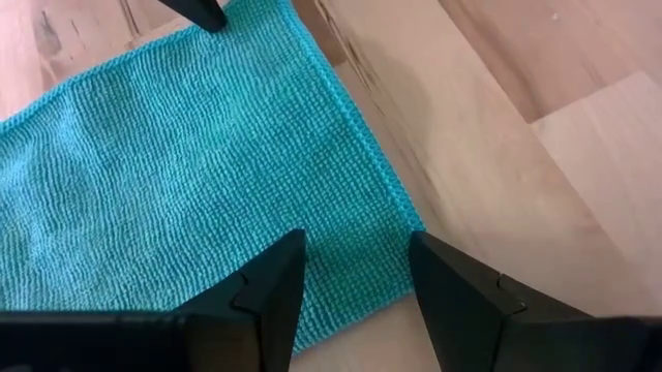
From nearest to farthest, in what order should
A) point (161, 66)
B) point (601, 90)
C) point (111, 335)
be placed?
point (111, 335) → point (601, 90) → point (161, 66)

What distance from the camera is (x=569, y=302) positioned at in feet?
0.32

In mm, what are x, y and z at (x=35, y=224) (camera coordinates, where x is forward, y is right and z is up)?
(127, -114, -14)

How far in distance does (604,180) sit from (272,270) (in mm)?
106

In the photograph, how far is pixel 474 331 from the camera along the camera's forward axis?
0.07 m

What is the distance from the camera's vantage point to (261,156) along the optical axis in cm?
12.2

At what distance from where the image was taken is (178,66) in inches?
5.41

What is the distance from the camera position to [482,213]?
0.356 ft

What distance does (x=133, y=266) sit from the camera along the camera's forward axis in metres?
0.12

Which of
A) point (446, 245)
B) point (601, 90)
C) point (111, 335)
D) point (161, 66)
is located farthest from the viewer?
point (161, 66)

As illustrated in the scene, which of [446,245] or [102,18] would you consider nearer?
[446,245]

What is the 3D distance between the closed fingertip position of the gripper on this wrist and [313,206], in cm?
2.2

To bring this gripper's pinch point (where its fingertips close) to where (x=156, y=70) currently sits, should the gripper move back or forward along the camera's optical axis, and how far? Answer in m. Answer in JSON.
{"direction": "forward", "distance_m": 0.029}

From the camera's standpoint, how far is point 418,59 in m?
0.13

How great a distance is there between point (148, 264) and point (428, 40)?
132 mm

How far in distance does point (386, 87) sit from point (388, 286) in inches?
2.83

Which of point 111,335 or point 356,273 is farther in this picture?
point 356,273

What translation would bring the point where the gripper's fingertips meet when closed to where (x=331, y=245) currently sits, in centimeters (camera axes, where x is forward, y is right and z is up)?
(0.1, -1.1, 0.0)

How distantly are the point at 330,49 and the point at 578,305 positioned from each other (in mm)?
122

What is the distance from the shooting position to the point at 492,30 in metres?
0.12

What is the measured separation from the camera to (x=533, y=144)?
0.366ft

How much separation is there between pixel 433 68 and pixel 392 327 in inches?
3.63

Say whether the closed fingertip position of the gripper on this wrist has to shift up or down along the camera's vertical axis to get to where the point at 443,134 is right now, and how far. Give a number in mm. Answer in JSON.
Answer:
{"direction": "up", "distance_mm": 38}

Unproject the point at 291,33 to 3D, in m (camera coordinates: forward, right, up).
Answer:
(0.134, -0.017, 0.063)

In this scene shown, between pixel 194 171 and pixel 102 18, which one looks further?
pixel 102 18

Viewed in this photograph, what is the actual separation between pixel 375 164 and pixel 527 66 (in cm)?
6.6

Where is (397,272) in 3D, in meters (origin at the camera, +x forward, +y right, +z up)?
(0.106, 0.020, -0.026)
